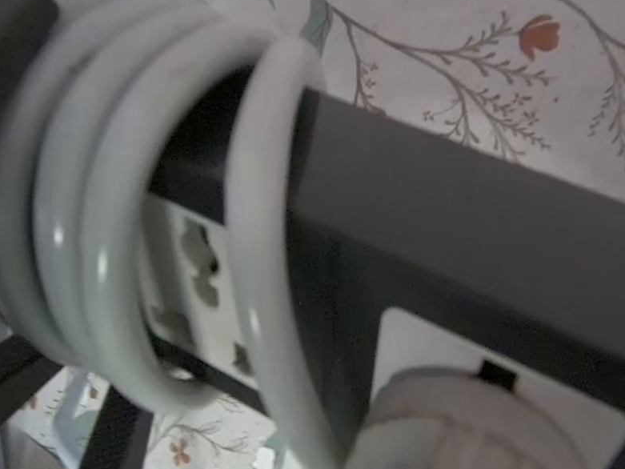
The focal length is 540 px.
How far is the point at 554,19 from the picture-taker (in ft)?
0.660

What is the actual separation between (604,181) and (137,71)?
0.165 metres

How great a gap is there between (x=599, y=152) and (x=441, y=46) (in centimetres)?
7.6

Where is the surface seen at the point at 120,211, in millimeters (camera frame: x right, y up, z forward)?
(-25, 2, 79)

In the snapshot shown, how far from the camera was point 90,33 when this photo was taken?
87 mm

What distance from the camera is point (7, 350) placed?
12.2cm

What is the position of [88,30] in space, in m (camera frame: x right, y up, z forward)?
(-0.032, 0.027, 0.087)

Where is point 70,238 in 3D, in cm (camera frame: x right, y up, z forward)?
(-3.3, -0.1, 8.2)

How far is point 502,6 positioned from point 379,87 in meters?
0.057

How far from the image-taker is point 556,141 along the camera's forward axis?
19.4 cm

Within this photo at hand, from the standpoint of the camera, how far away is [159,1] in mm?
92

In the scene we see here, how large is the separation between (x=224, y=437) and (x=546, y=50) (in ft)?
0.676

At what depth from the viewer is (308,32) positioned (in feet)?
0.839

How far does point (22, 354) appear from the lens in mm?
122

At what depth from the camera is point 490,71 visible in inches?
8.29

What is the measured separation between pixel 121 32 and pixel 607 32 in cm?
17.6

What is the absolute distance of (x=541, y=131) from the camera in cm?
19.7
